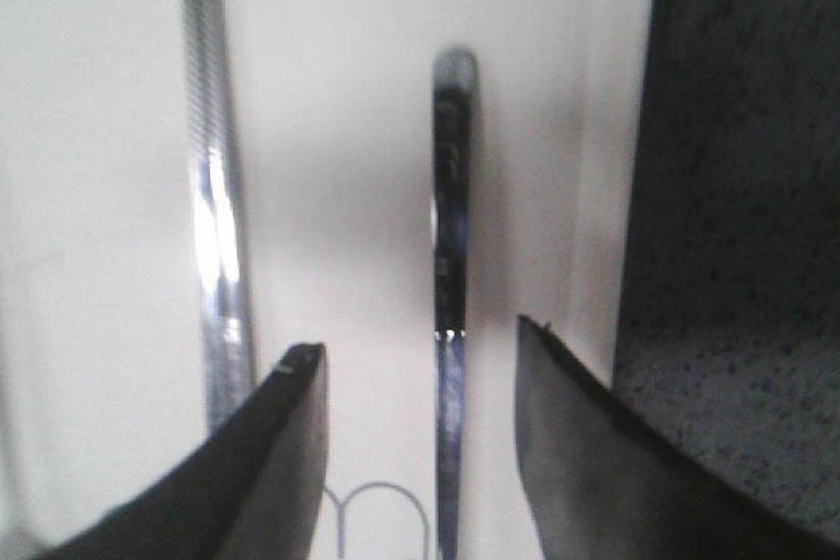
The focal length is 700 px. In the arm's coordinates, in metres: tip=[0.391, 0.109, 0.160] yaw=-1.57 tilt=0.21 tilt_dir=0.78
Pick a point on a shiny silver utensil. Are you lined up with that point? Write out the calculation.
Shiny silver utensil: at (213, 166)
Spot straight below the gripper: (456, 299)
Error right in the picture ≈ -0.054 m
Error up in the picture ≈ 0.031 m
Picture right, in the arm's axes = (cos(yaw), sin(yaw)) = (cos(-1.57), sin(-1.57)) = (0.001, -1.000)
Picture up, in the arm's axes = (-sin(yaw), cos(yaw)) = (1.000, 0.001)
Move = error right × picture right + error up × picture up = -0.054 × (0.001, -1.000) + 0.031 × (1.000, 0.001) = (0.031, 0.054) m
Goal = tip + move = (0.391, 0.109) + (0.031, 0.054) = (0.422, 0.163) m
Length of the move = √(0.031² + 0.054²) = 0.062 m
Lined up (within 0.02 m)? 0.062 ≥ 0.02, so no
